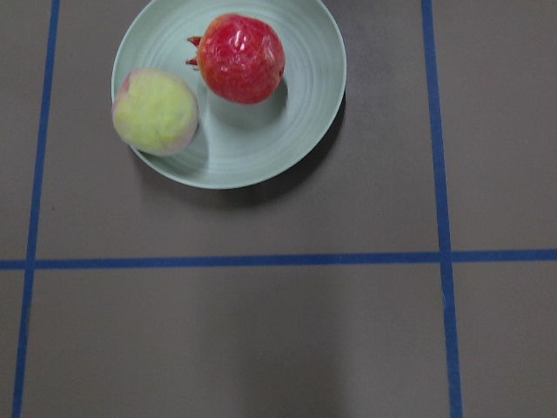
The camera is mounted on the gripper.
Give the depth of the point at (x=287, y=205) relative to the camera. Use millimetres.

Approx. 387 millimetres.

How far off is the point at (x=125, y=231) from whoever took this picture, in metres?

Approx. 0.403 metres.

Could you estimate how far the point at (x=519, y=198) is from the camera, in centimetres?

Approx. 36.2 centimetres.

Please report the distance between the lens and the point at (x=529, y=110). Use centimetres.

Approx. 37.2 centimetres.

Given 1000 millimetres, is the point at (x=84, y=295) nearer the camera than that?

Yes.

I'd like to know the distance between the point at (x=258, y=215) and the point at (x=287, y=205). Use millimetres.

Approx. 29 millimetres.

